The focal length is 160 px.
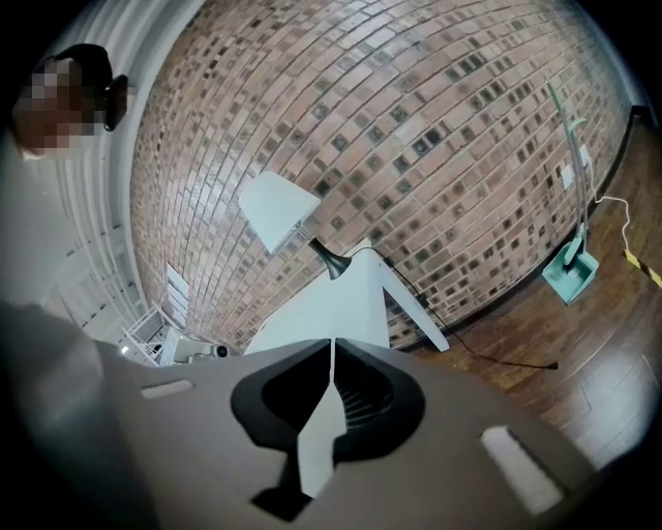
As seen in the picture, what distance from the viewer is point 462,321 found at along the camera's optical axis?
650 millimetres

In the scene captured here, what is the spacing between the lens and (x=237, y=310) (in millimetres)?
960

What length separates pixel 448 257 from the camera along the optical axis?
1.711ft

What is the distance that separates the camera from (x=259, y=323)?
3.213ft

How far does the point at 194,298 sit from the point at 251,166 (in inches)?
48.28

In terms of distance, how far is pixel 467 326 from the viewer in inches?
25.56

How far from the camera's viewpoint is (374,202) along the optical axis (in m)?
0.491

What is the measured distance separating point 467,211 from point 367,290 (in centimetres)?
48.0

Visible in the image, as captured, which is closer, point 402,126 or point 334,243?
point 402,126

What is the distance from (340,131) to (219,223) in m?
0.654

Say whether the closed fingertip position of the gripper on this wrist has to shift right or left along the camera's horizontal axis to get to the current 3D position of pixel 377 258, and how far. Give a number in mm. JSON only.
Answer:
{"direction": "right", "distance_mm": 151}

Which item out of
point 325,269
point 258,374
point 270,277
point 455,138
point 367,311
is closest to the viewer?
point 258,374

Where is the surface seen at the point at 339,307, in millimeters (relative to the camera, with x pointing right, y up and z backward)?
(16, -97, -330)

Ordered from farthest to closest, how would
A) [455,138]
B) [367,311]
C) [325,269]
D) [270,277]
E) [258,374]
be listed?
1. [270,277]
2. [325,269]
3. [455,138]
4. [367,311]
5. [258,374]

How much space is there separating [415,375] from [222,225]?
84.8cm

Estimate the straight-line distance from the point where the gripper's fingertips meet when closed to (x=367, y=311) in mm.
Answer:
159

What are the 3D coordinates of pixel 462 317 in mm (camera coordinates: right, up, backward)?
(676, -281, -645)

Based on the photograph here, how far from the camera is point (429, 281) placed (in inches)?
23.07

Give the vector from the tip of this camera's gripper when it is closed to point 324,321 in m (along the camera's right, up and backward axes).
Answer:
(-0.011, -0.078, -0.231)

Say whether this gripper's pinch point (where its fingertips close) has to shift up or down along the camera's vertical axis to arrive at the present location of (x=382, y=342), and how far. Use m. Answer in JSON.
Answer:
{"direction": "down", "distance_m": 0.071}

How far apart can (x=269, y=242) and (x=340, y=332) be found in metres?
0.298

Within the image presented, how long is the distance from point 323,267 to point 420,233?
401 mm

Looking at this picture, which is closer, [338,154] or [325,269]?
[338,154]

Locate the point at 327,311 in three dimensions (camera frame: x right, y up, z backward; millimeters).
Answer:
(-12, -115, -364)

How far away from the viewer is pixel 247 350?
70.3 centimetres

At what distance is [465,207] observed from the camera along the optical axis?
423 millimetres
